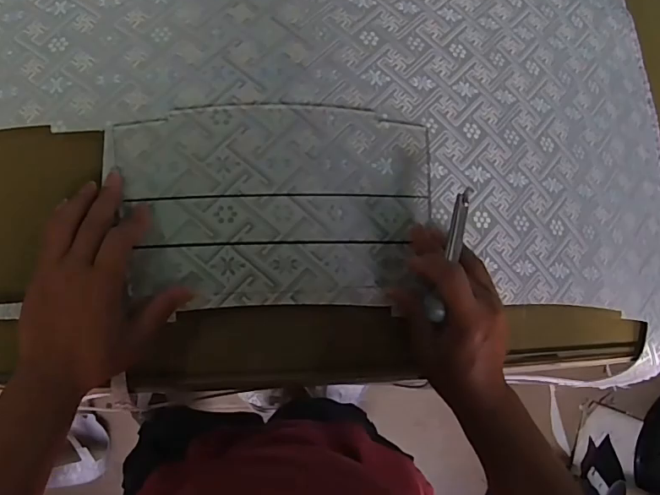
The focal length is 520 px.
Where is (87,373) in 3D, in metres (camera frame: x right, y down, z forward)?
(-0.171, 0.088, 0.333)

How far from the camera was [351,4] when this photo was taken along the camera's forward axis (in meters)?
0.462

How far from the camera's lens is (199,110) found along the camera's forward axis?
1.362 feet

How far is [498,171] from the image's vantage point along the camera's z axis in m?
0.479

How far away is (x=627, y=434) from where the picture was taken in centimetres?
159.8

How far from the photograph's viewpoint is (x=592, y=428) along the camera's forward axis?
5.139ft

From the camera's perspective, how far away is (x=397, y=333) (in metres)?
0.434

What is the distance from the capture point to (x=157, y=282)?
1.269 ft

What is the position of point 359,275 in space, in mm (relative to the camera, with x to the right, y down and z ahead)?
(24, 22, 431)

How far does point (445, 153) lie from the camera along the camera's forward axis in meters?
0.466

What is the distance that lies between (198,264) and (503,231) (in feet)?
0.918

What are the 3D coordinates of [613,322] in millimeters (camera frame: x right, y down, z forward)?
(316, 64, 504)

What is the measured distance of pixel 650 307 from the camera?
51.3 cm

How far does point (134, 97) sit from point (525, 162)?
36.6cm

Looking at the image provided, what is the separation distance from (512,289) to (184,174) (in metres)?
0.311
